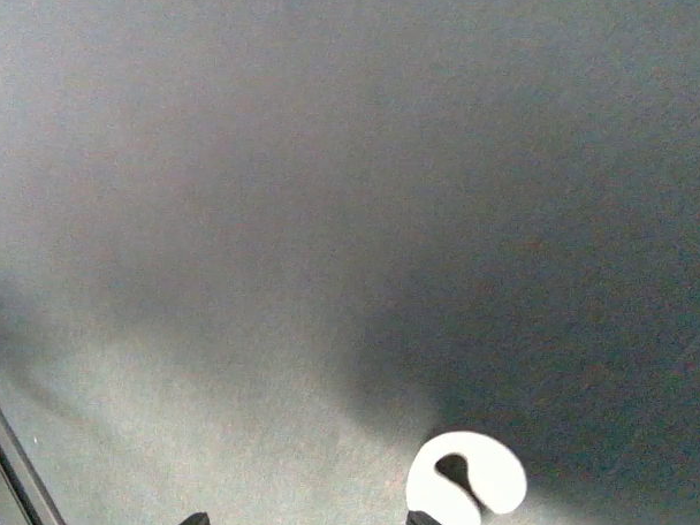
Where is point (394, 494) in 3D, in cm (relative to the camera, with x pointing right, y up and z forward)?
(1.2, -6.3, 13.7)

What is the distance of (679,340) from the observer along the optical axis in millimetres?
111

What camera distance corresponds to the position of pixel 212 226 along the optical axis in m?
0.17

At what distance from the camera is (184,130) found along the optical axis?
0.579 feet

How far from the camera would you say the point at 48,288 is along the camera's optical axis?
0.694 feet

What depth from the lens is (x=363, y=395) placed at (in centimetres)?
14.2

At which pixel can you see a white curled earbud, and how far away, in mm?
[466,479], 127 mm

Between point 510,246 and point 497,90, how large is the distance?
3.9cm

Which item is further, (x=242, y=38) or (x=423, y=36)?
(x=242, y=38)

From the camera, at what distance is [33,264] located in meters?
0.22

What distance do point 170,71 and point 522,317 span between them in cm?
14.9

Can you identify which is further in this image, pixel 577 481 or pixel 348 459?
pixel 348 459

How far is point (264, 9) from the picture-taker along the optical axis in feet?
0.53

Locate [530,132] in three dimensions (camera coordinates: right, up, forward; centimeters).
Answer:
(4.3, 3.1, 12.5)

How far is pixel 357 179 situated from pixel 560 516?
3.84 inches

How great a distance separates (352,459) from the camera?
0.14 meters

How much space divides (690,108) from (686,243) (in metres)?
0.03

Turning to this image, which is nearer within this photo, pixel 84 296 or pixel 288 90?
pixel 288 90
